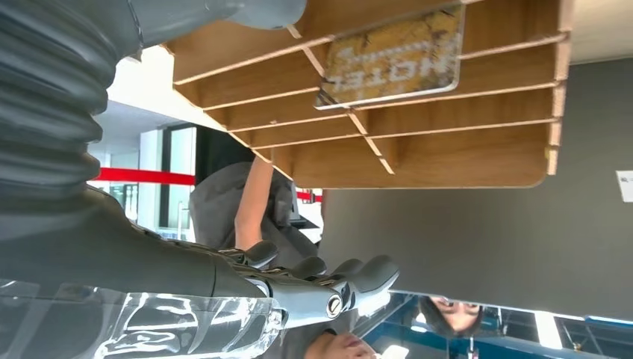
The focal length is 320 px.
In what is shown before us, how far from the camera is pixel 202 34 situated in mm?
192

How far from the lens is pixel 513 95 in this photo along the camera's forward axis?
158 millimetres

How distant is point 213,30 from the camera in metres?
0.19

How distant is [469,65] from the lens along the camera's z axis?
147 mm

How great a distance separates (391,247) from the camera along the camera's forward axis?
0.30 m
